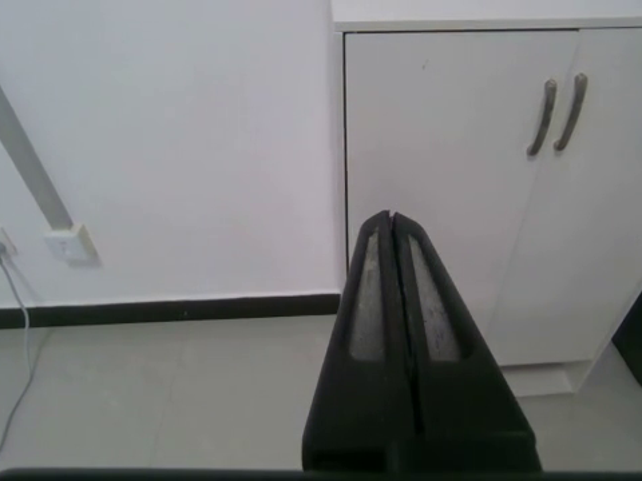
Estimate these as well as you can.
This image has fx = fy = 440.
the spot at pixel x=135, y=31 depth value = 73.4 cm
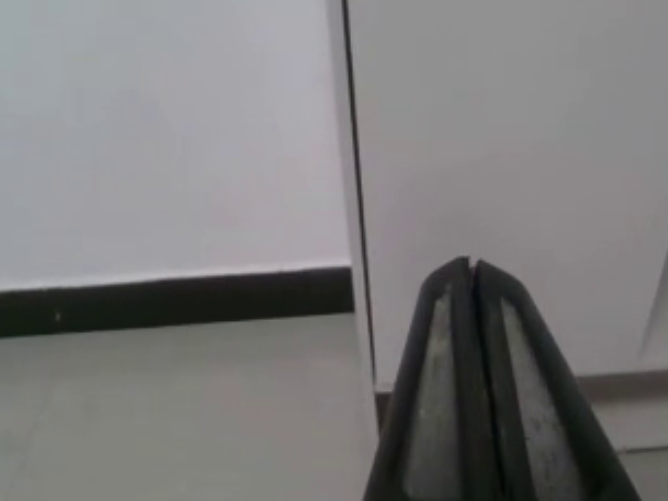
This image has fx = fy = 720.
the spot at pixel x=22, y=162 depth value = 85.2 cm
